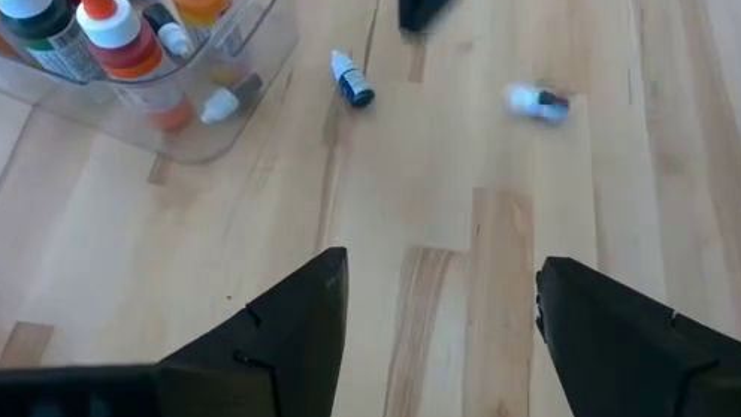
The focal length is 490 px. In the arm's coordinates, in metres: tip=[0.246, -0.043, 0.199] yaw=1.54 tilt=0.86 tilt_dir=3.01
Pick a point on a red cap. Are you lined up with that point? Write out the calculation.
Red cap: pixel (99, 5)
Where the gripper would land if lowered straight down: (383, 382)
Offset right in the image ≈ -0.165 m
Offset up in the image ≈ 0.174 m
Image right, in the arm's axes = (cos(yaw), sin(yaw)) = (cos(1.54), sin(1.54)) = (0.031, 1.000)
Image up, in the arm's axes = (-sin(yaw), cos(yaw)) = (-1.000, 0.031)
Move = offset right × image right + offset up × image up = -0.165 × (0.031, 1.000) + 0.174 × (-1.000, 0.031) = (-0.179, -0.160) m
Goal = tip + move = (0.246, -0.043) + (-0.179, -0.160) = (0.067, -0.203) m
Distance to move = √((-0.179)² + (-0.160)²) = 0.240 m
Lined up (within 0.02 m)? 0.240 ≥ 0.02, so no
